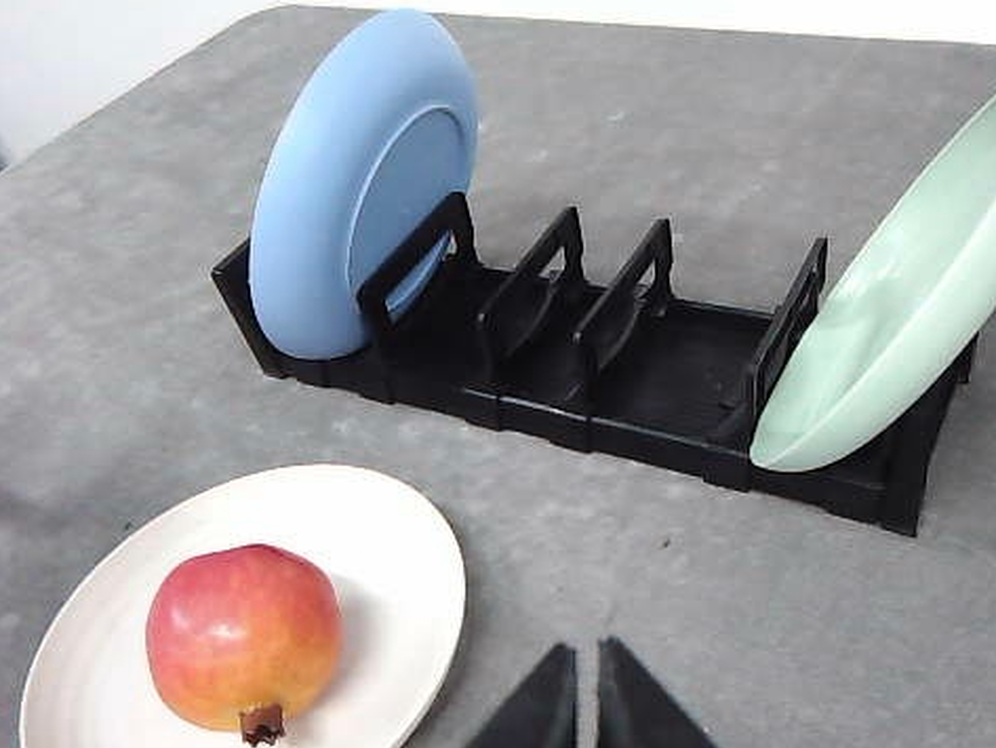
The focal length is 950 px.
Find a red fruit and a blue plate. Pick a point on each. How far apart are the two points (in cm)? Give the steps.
Red fruit: at (245, 618), depth ≈ 38.4 cm
Blue plate: at (377, 142), depth ≈ 46.9 cm
Difference in the image plane ≈ 22.1 cm
Depth difference = 46.9 − 38.4 = 8.5 cm
Distance = √(difference in the image plane² + depth difference²) = √(22.1² + 8.5²) = 23.7 cm
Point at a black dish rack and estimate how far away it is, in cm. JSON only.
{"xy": [630, 369], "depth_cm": 53.5}
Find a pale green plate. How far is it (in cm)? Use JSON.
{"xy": [942, 302], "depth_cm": 32.2}
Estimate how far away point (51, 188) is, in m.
0.836
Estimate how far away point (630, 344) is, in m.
0.540
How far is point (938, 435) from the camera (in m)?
0.472
